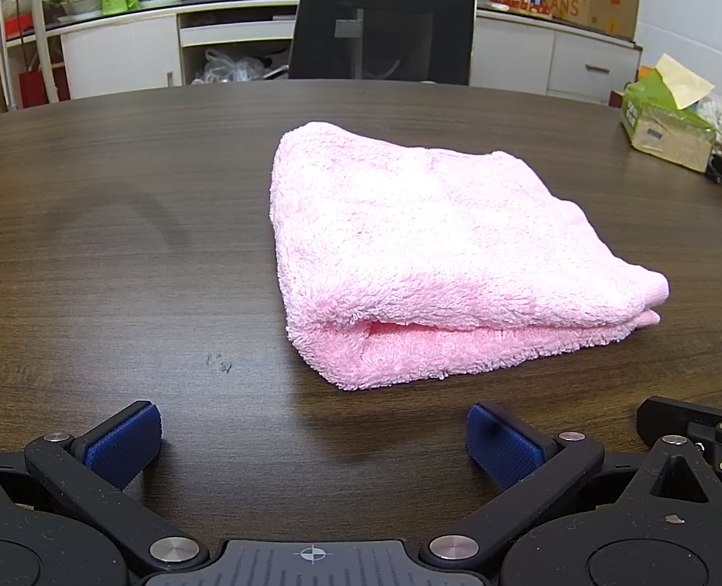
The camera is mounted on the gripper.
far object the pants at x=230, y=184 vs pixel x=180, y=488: Not in view
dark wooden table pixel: x=51, y=261
